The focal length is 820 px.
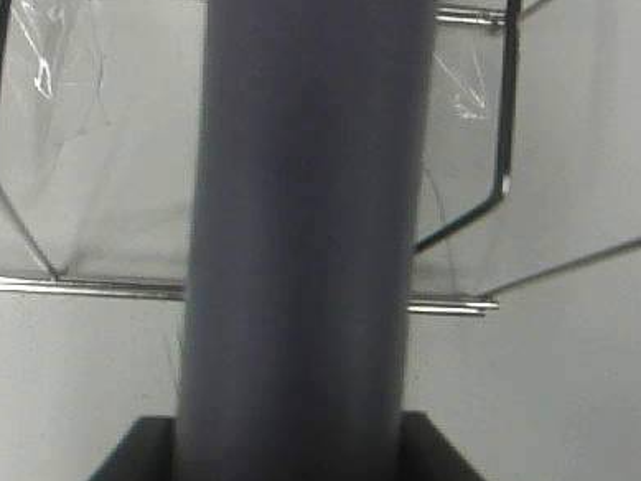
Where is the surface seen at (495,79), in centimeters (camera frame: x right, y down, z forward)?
(5.4, -5.0, 26.1)

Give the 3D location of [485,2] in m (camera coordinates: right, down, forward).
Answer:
(0.051, -0.074, 0.263)

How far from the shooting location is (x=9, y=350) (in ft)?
0.733

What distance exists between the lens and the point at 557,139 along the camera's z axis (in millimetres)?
260

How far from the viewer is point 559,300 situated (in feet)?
0.830

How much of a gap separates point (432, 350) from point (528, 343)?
0.029 meters

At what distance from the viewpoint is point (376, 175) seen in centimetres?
10.0

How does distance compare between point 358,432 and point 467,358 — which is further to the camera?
point 467,358

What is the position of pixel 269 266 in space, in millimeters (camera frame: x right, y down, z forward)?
(-6, 3, 97)

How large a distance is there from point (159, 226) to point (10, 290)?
0.146ft

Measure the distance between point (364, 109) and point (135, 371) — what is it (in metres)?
0.150

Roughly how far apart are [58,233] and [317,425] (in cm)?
15.5

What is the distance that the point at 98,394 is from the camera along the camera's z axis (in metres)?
0.226

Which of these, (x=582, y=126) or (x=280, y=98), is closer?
(x=280, y=98)

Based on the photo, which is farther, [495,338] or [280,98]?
[495,338]

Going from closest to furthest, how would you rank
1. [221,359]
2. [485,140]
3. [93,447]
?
[221,359] → [93,447] → [485,140]

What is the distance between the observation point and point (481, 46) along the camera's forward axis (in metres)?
0.261

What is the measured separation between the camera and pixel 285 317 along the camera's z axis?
96 millimetres

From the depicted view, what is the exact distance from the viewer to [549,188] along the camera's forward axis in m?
0.258

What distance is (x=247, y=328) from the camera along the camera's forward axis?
0.318ft

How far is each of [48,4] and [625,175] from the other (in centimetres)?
18.1

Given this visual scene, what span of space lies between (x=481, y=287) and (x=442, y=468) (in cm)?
15.6

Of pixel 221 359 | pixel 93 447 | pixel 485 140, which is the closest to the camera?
pixel 221 359
